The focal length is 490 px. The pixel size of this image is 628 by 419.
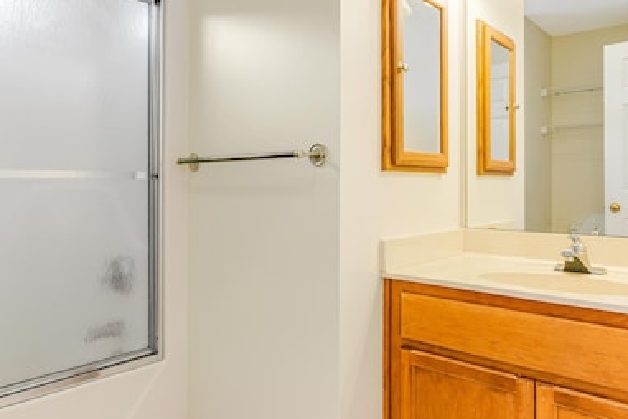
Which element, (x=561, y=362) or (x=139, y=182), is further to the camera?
(x=139, y=182)

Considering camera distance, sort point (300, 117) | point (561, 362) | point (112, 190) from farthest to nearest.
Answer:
point (112, 190), point (300, 117), point (561, 362)

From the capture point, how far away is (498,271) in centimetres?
166

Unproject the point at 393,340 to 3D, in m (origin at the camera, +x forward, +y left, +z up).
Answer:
(1.61, -0.25, -0.42)

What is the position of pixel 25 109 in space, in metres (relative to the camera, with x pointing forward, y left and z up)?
(1.58, 0.96, 0.33)

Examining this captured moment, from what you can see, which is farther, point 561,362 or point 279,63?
point 279,63

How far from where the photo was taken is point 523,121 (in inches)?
76.1

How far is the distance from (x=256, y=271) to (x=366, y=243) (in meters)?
0.41

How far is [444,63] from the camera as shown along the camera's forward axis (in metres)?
1.85

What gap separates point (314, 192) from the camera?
1.51m

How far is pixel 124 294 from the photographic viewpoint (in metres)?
1.87

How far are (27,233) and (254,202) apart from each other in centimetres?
76

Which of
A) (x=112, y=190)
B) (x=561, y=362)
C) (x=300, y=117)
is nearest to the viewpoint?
(x=561, y=362)

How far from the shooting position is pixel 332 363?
148 centimetres

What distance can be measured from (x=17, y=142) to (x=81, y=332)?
0.69 meters

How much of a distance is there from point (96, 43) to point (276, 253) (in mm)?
1015

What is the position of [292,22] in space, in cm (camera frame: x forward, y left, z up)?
(155, 7, 60)

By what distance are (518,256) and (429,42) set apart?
2.89 ft

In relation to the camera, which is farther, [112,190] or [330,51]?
[112,190]

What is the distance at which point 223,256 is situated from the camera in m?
1.82

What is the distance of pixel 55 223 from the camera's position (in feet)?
5.46

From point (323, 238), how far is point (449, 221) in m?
0.68

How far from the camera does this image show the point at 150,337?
1926 mm
